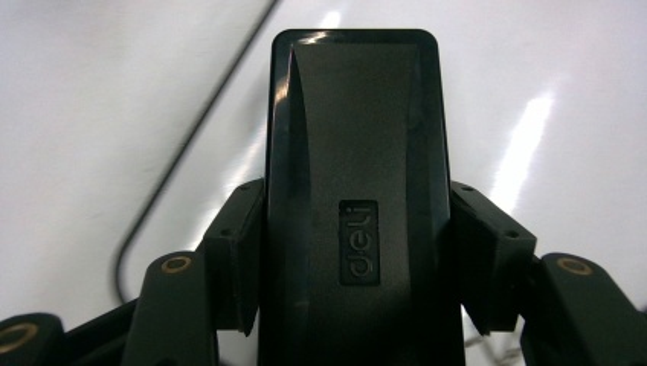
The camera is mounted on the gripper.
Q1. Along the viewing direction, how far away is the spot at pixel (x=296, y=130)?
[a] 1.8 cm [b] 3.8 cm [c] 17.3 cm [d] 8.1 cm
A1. [d]

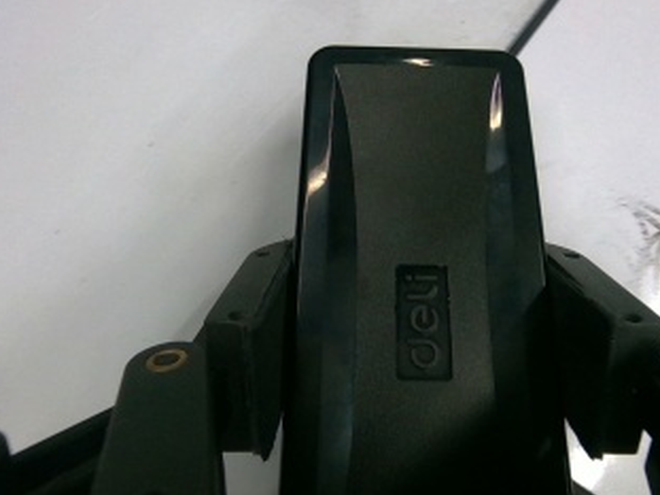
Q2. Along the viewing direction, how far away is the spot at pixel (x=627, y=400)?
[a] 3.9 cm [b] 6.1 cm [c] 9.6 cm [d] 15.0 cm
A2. [b]

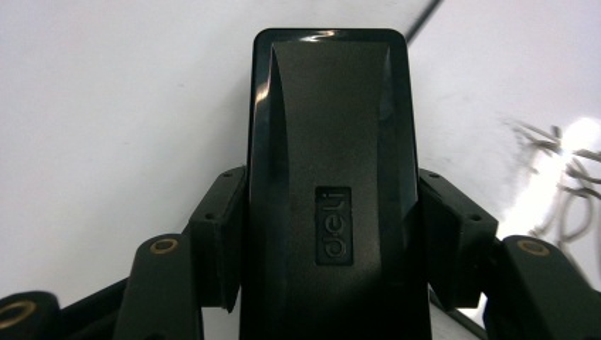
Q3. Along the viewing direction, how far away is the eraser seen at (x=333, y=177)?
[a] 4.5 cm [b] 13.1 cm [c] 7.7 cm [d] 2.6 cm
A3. [c]

